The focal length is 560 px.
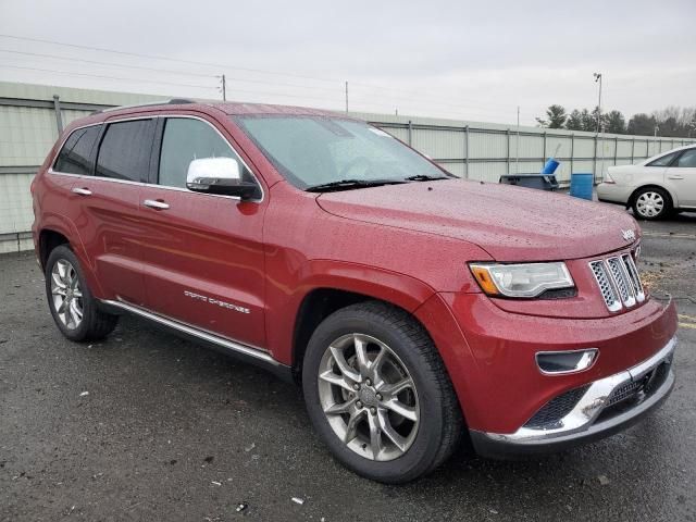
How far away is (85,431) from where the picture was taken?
3148mm

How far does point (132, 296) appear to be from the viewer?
3.85 m

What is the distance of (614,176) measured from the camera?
1194cm

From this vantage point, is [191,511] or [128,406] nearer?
[191,511]

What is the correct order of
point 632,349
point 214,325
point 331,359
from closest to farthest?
point 632,349, point 331,359, point 214,325

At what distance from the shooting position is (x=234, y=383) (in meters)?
3.78

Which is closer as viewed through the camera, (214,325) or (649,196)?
(214,325)

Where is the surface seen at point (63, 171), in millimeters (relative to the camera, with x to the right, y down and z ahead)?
(-2314, -730, 4547)

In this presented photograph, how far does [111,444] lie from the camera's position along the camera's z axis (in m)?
3.00

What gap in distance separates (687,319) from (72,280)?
5.27 m

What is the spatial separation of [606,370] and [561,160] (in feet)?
86.8

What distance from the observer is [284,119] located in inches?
137

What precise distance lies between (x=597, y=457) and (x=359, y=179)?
1909mm

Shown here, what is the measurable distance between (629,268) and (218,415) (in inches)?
93.0

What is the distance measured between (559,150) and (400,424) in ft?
85.0

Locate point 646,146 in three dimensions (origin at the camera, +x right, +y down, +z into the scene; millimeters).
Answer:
(18564, -7135, 34750)

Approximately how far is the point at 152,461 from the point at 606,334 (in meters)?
2.22

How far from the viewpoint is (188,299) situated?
3324 mm

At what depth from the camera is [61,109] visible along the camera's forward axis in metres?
9.80

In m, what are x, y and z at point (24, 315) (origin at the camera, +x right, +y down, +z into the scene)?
(-3.19, 0.54, 5.51)

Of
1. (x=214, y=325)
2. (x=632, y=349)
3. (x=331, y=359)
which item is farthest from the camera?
(x=214, y=325)

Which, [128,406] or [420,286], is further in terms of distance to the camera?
[128,406]

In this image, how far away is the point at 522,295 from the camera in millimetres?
2189
